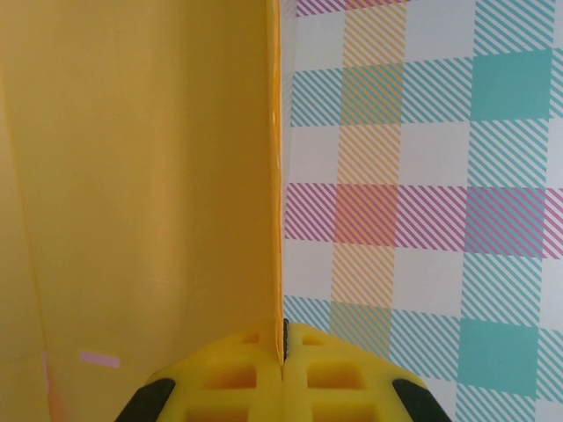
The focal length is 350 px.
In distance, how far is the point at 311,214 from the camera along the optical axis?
52.9 cm

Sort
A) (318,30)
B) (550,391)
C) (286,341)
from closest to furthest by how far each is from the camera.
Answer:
(286,341) < (550,391) < (318,30)

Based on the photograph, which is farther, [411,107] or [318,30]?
[318,30]

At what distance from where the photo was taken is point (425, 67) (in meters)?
0.478

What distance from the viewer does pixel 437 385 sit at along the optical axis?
18.34 inches

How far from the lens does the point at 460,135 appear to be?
46.1 centimetres

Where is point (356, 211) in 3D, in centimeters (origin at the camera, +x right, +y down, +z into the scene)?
(11.6, -0.1, 50.6)

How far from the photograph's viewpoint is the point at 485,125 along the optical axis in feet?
1.480

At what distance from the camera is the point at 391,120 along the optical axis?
492 millimetres

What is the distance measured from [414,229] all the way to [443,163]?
9.9cm

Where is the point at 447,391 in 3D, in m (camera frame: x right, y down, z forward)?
(0.229, 0.242, 0.462)

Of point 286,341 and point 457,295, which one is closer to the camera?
point 286,341

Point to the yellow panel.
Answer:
(141,176)

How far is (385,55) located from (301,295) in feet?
1.234

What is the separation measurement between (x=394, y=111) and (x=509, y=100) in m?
0.142

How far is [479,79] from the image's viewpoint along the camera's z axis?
1.490 feet

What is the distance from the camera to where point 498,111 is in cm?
44.6

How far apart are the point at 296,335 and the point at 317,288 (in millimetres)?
454
